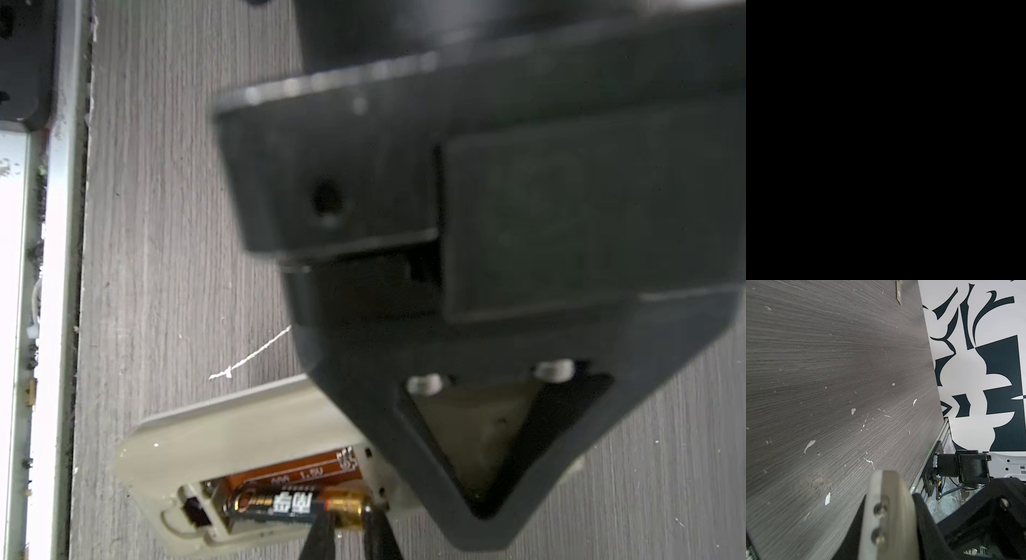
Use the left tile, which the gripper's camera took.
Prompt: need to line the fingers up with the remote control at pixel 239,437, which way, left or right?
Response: left

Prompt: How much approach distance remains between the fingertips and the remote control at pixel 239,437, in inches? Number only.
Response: 0.5

